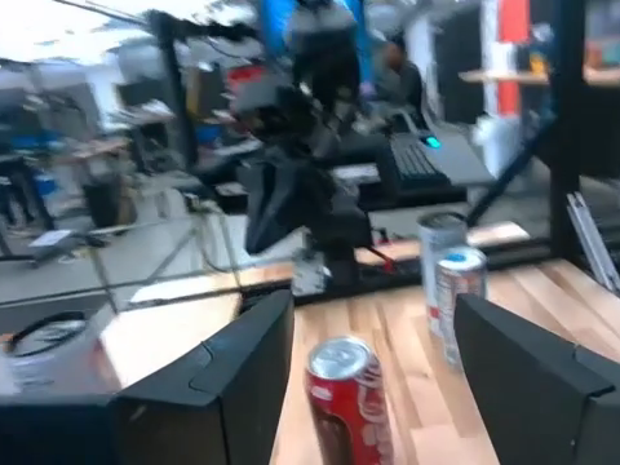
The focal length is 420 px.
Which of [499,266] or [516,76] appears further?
[516,76]

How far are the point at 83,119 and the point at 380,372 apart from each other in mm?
5307

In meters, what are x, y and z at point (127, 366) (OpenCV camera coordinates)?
(-0.226, 0.166, 0.532)

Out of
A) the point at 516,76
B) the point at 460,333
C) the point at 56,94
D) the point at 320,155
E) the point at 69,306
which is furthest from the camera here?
the point at 56,94

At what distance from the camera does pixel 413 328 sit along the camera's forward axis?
1.840ft

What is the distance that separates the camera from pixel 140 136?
5.142 meters

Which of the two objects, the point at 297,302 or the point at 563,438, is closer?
the point at 563,438

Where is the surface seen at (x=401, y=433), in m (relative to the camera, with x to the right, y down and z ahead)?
(0.090, 0.199, 0.405)

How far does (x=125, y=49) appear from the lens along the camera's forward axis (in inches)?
190.13

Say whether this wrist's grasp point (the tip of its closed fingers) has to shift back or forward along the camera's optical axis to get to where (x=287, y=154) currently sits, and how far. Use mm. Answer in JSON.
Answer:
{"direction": "forward", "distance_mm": 246}

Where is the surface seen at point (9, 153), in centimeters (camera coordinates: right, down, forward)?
(-256.0, -67.9, 372.4)

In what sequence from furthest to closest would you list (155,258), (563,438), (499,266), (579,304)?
(155,258) → (499,266) → (579,304) → (563,438)

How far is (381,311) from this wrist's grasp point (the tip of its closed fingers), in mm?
523

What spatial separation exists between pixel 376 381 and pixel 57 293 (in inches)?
135.46

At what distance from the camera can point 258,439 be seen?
75 mm

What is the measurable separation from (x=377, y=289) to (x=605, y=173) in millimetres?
2704

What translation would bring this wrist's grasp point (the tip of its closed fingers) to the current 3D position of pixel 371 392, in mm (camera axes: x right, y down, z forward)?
(31, 104, 214)

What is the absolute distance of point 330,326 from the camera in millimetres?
608

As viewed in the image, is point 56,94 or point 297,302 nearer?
point 297,302

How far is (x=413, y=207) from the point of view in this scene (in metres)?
0.956

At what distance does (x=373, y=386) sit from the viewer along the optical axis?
0.324 meters

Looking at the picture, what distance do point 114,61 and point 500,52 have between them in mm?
4111

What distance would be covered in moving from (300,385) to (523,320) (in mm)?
452

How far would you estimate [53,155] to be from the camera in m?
3.957

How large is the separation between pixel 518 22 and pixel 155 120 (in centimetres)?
406.1

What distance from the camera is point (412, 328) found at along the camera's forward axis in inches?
22.10

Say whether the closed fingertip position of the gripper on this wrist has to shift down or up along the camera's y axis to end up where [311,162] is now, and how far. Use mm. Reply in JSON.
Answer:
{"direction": "up", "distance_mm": 77}
